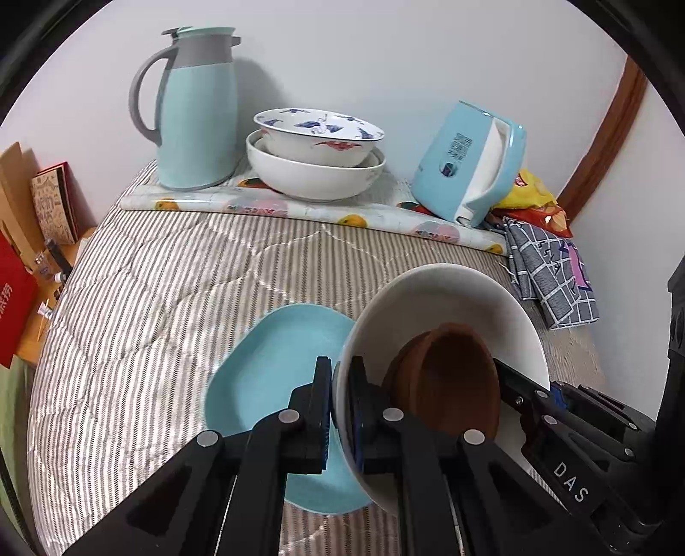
Relative to the camera, the point at (x=488, y=164) sits at a depth of 0.292 m.
The depth of the tilted white bowl seen at (x=445, y=300) is 0.136 m.
Looking through the camera, the blue plate seen at (x=278, y=368) is about 0.197 m away.
From the lens, the point at (x=214, y=456) is about 0.057 m away.
When the point at (x=342, y=156) and the point at (x=233, y=415) are compared by camera distance, the farther is the point at (x=342, y=156).
